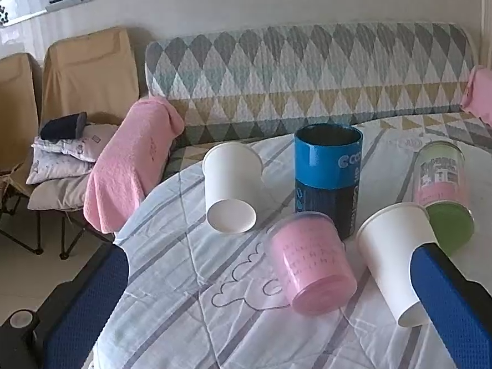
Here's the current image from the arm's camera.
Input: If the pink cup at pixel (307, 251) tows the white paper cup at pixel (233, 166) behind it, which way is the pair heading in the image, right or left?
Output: right
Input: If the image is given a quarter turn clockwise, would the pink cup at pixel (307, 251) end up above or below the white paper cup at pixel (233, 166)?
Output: below
